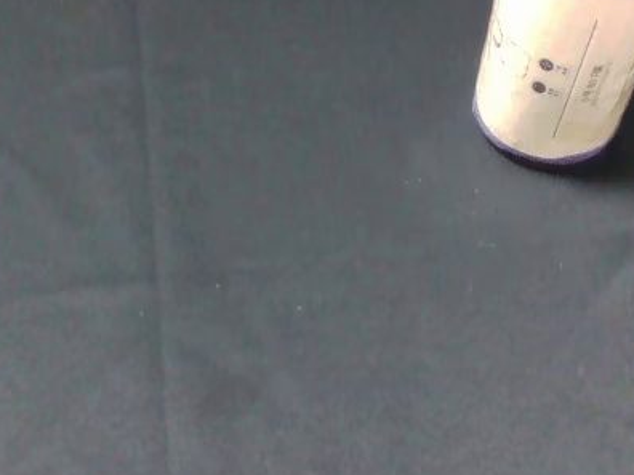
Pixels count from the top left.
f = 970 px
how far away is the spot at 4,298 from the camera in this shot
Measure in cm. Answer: 39.4 centimetres
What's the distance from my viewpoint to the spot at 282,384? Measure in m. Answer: 0.375 metres
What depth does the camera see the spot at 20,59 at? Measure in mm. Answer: 461 millimetres
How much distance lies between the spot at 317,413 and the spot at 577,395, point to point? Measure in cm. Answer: 10.0 centimetres
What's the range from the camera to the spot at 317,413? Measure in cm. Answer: 36.9 centimetres
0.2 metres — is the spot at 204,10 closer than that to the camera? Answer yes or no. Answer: No
